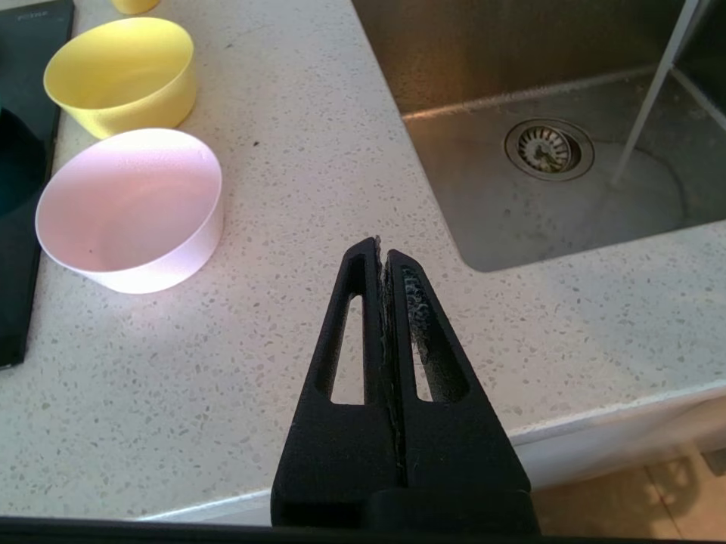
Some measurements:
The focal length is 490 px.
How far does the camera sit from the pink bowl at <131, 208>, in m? It's roughly 0.369 meters from the lens.
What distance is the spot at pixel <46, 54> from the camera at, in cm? It's 47.1 centimeters away.
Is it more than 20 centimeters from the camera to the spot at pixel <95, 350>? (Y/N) Y.
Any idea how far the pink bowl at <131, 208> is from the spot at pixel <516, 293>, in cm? That's roughly 28.8 centimeters.
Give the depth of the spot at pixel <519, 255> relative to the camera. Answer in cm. Maybe 57.6 centimeters.
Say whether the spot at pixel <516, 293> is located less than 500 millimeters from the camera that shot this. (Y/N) Y.
